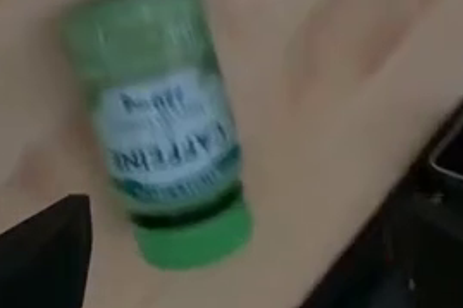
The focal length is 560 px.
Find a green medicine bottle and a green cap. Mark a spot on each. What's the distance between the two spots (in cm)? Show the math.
Green medicine bottle: pixel (136, 35), depth ≈ 17.0 cm
Green cap: pixel (190, 246), depth ≈ 19.5 cm
Offset in the image plane ≈ 7.2 cm
Depth offset = 19.5 - 17.0 = 2.5 cm
Total distance = √(offset in the image plane² + depth offset²) = √(7.2² + 2.5²) = 7.6 cm
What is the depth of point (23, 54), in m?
0.201
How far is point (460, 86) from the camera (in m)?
0.305
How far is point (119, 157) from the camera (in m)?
0.186
